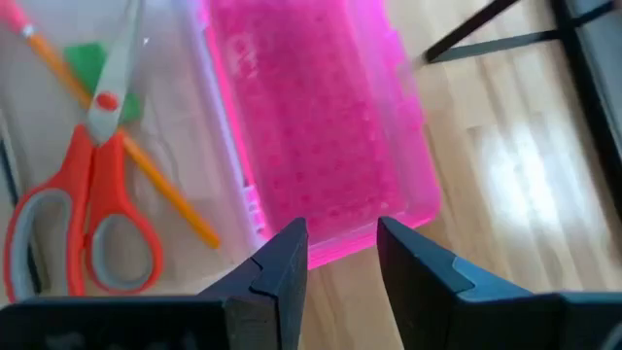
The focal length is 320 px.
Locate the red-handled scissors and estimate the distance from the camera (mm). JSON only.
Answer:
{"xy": [84, 194], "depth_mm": 163}

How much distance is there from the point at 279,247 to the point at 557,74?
1.375ft

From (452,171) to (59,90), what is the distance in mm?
297

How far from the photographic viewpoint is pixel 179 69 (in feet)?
0.69

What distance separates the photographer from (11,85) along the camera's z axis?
179 mm

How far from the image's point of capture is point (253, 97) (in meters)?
0.23

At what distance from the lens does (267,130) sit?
0.23 metres

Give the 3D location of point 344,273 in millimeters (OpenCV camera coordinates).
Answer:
(21, 72, 235)

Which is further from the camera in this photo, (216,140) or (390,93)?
(390,93)

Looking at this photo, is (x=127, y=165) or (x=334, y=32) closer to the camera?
(x=127, y=165)

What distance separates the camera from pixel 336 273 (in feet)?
0.77

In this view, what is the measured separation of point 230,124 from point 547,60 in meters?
0.36

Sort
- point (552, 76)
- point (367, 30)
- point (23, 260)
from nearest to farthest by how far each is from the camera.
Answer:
point (23, 260)
point (367, 30)
point (552, 76)

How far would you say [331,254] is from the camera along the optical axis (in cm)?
22.2

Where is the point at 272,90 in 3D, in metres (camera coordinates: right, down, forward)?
(-0.032, -0.063, 0.231)

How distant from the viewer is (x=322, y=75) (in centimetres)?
24.7

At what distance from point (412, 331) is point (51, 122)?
0.22 meters

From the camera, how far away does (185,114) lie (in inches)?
8.25
